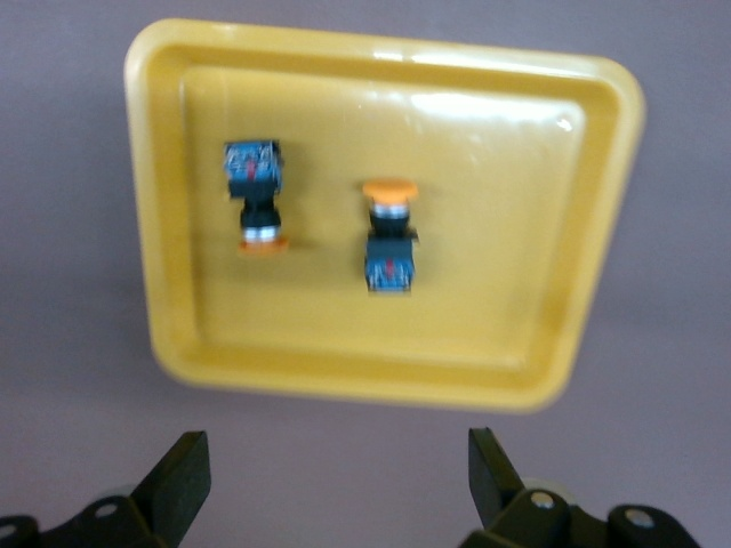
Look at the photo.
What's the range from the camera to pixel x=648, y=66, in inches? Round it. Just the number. 12
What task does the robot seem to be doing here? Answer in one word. Picking
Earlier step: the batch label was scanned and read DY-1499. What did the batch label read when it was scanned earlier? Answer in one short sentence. The batch label read DY-1499.
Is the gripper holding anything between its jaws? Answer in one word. No
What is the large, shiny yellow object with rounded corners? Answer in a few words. A shallow plastic tray
